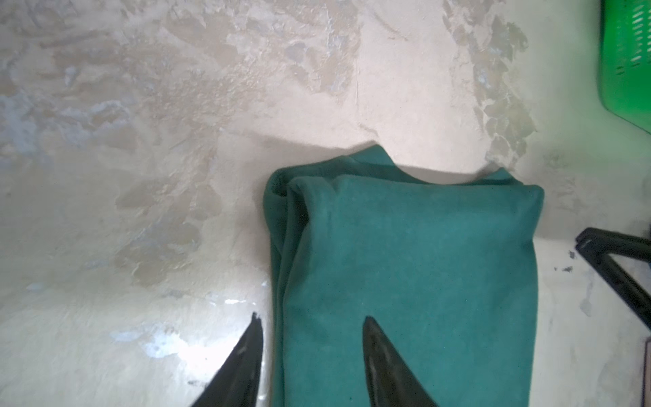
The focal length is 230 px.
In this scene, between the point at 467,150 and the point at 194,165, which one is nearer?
the point at 194,165

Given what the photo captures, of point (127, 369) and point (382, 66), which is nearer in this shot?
point (127, 369)

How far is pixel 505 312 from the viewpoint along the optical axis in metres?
0.20

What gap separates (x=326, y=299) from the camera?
136 mm

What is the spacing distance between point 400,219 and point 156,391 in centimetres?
16.3

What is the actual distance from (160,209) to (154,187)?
0.039ft

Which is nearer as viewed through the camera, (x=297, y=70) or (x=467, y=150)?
(x=297, y=70)

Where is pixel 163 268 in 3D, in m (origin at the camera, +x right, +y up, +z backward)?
(-0.081, -0.036, -0.123)

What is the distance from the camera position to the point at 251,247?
0.14m

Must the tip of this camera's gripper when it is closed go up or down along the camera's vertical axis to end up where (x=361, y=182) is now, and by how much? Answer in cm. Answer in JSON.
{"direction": "up", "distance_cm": 5.9}

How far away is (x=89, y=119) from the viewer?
112 mm

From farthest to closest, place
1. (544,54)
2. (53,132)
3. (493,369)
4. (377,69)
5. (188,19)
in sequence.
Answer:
(544,54)
(493,369)
(377,69)
(188,19)
(53,132)

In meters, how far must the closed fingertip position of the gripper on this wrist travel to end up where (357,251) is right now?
0.06

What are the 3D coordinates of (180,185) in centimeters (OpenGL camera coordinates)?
(-7.4, 0.6, -12.6)

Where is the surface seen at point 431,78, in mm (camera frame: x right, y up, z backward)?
(101, 96, -196)

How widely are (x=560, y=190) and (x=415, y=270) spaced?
10.11 inches

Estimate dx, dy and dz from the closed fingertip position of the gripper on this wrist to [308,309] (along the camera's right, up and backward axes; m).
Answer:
(-0.003, -0.010, -0.039)

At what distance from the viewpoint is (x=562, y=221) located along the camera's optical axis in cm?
27.1

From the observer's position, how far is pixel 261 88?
0.14 meters

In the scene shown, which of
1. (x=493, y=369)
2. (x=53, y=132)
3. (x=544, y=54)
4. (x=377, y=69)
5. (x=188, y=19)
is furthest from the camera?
(x=544, y=54)

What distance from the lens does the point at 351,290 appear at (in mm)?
141

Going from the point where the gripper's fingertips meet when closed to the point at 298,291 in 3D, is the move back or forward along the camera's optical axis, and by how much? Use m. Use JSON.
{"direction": "forward", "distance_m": 0.035}

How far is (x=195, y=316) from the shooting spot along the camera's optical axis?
0.420ft

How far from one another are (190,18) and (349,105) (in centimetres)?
10.7

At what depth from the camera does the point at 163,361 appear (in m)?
0.12

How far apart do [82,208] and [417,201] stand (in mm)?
186

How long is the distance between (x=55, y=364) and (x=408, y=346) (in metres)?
0.20
